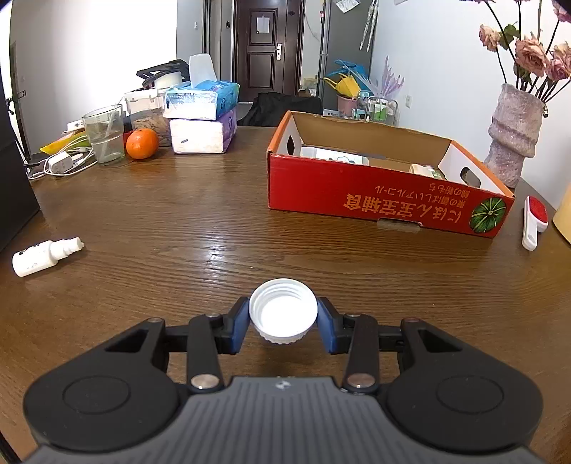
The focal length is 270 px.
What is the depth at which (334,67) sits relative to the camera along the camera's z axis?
94.60 inches

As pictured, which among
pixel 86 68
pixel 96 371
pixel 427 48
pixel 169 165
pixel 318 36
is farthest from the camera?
pixel 318 36

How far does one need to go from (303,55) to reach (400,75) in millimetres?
2762

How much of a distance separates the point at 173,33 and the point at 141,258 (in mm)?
2699

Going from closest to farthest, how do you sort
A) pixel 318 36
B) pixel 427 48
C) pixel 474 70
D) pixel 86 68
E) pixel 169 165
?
pixel 169 165, pixel 474 70, pixel 427 48, pixel 86 68, pixel 318 36

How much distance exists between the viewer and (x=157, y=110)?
427 mm

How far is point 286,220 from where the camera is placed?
298 mm

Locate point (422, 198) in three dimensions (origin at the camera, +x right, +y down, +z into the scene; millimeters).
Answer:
(157, -45, 274)

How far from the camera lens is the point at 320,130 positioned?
0.454 m

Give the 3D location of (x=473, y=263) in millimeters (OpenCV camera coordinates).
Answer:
(220, 29, 255)

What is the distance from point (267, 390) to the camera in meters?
0.056

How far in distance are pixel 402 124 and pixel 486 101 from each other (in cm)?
93.7

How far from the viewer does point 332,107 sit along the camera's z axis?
2695 millimetres

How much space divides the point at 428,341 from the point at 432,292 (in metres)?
0.163

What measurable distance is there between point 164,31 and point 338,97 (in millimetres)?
1930

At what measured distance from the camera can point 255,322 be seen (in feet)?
0.440

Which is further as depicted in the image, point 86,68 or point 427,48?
point 86,68

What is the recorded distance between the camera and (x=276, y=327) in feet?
0.449

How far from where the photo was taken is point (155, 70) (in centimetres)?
40.3

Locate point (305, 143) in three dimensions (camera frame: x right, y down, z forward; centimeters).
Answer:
(3.9, -17.5, 47.4)

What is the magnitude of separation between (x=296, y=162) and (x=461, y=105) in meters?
1.229

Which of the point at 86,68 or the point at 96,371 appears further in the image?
the point at 86,68

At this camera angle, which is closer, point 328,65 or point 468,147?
point 468,147
